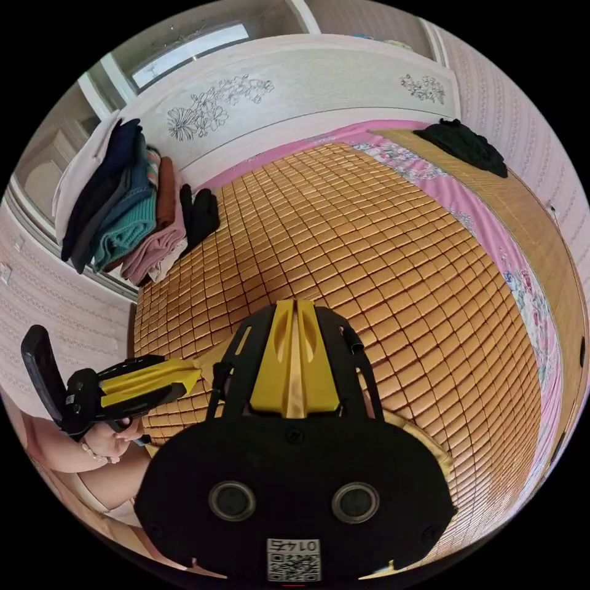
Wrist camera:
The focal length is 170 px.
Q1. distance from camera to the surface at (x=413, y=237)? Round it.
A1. 12 inches

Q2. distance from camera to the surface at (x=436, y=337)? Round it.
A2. 9 inches

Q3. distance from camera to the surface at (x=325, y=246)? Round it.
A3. 13 inches

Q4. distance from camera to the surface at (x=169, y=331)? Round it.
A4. 13 inches

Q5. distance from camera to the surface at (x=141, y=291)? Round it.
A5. 17 inches

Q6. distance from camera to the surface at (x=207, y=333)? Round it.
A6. 12 inches

